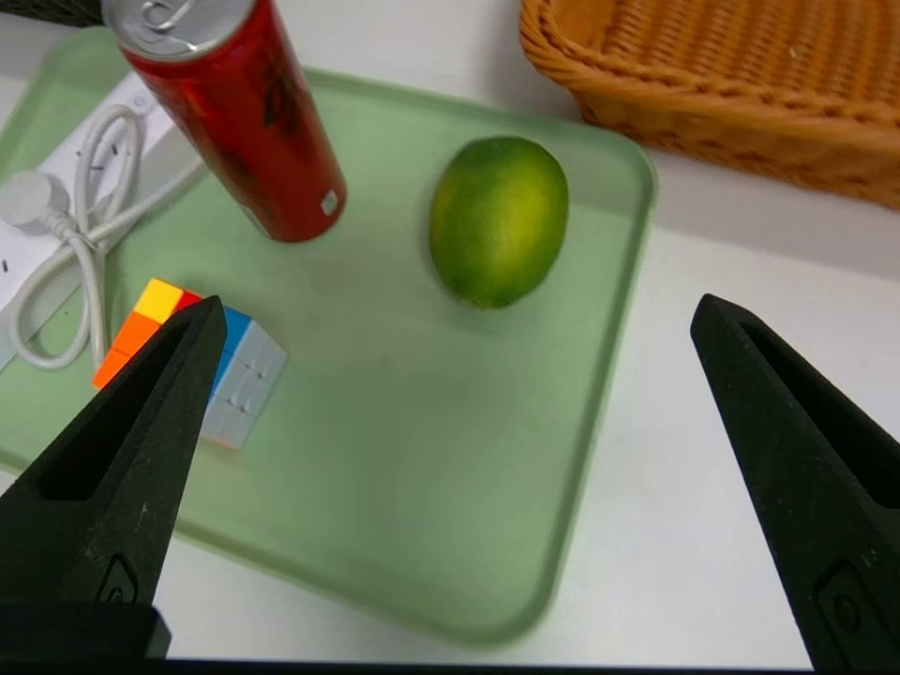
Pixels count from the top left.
Input: From this photo, how wide is the green fruit in centimetres? Number only.
Output: 6.1
Input: From this vantage point, how far off is the green fruit in centimetres? Number only.
Output: 26.5
Input: Quick one: depth of the orange basket in centimetres? Number only.
Output: 23.7
